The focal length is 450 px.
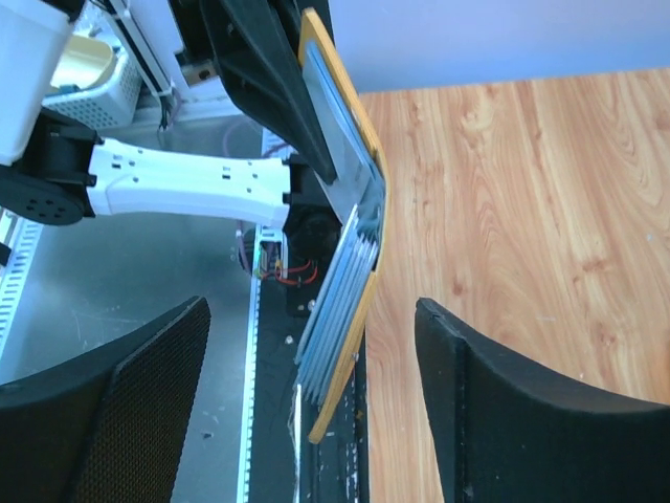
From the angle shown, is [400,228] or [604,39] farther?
[604,39]

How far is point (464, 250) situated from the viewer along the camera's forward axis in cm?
57.8

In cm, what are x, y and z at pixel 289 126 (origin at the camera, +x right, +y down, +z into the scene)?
(-2.1, -5.9, 21.0)

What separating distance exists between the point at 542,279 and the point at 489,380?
0.518 m

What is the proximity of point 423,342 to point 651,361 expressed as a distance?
0.487 m

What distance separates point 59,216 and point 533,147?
59.6 cm

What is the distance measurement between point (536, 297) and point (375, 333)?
198 mm

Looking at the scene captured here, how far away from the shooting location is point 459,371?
0.100m

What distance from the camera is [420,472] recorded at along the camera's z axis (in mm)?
469

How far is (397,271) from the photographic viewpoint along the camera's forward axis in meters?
0.576

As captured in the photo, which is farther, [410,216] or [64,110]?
[64,110]

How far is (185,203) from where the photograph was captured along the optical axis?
0.452 metres

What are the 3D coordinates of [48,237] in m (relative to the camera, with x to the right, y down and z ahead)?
(-0.430, -0.021, 0.666)

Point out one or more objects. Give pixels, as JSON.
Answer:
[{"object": "card holder", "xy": [359, 314]}]

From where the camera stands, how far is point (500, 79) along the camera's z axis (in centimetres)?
72.7

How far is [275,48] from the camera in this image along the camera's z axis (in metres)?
0.178

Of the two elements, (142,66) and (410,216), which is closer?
(410,216)

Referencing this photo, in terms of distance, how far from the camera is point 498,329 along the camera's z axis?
1.729ft
